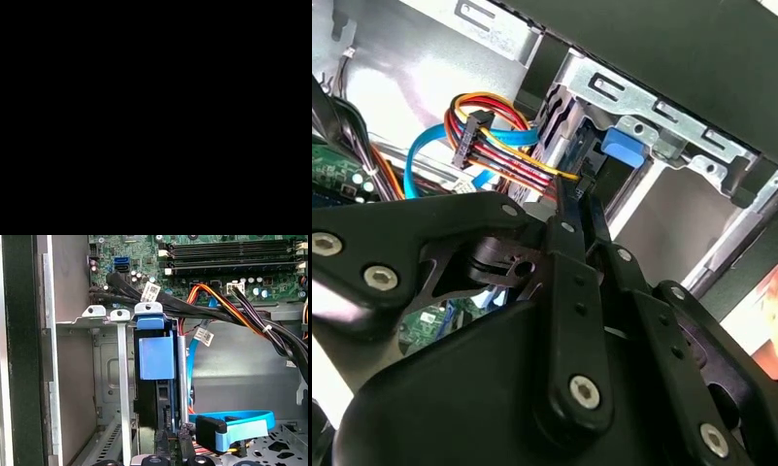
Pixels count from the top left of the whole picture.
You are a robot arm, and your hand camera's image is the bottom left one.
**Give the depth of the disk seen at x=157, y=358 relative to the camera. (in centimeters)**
16 centimeters.

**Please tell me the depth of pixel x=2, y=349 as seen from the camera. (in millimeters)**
336 millimeters.

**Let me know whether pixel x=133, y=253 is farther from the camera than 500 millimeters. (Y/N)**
N.

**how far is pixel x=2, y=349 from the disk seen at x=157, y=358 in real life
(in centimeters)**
26 centimeters.

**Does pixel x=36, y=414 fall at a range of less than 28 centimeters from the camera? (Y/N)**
Y.

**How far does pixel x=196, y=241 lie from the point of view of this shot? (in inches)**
12 inches.

